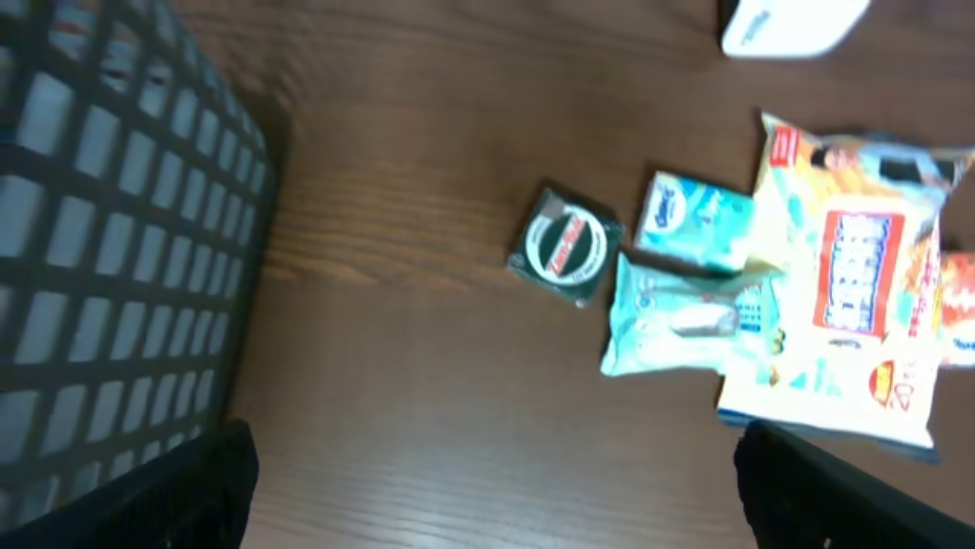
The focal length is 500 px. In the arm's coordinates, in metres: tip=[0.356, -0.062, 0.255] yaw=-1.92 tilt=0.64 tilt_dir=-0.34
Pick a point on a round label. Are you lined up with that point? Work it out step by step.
Round label: pixel (567, 247)
Going straight down, the gripper lands at: (490, 388)
Gap right in the picture: about 0.052 m
Gap up in the picture: about 0.097 m
Picture right, in the arm's axes = (cos(yaw), sin(yaw)) = (cos(-1.92), sin(-1.92)) = (-0.342, -0.940)
Picture up, in the arm's axes = (-sin(yaw), cos(yaw)) = (0.940, -0.342)
Move = gap right * picture right + gap up * picture up = 0.052 * (-0.342, -0.940) + 0.097 * (0.940, -0.342) = (0.073, -0.082) m
Target = tip + move = (0.356, -0.062) + (0.073, -0.082) = (0.429, -0.144) m
Length of the move = sqrt(0.073^2 + (-0.082)^2) = 0.110 m
Lined up (within 0.02 m)? 0.110 >= 0.02, so no
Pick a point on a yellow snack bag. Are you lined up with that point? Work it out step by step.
Yellow snack bag: pixel (846, 290)
Going straight down, the gripper lands at: (490, 388)
Gap right in the picture: about 0.236 m
Gap up in the picture: about 0.067 m
Picture right, in the arm's axes = (cos(yaw), sin(yaw)) = (cos(-1.92), sin(-1.92)) = (-0.342, -0.940)
Picture up, in the arm's axes = (-sin(yaw), cos(yaw)) = (0.940, -0.342)
Move = gap right * picture right + gap up * picture up = 0.236 * (-0.342, -0.940) + 0.067 * (0.940, -0.342) = (-0.018, -0.245) m
Target = tip + move = (0.356, -0.062) + (-0.018, -0.245) = (0.338, -0.307) m
Length of the move = sqrt((-0.018)^2 + (-0.245)^2) = 0.246 m
Lined up (within 0.02 m)? 0.246 >= 0.02, so no
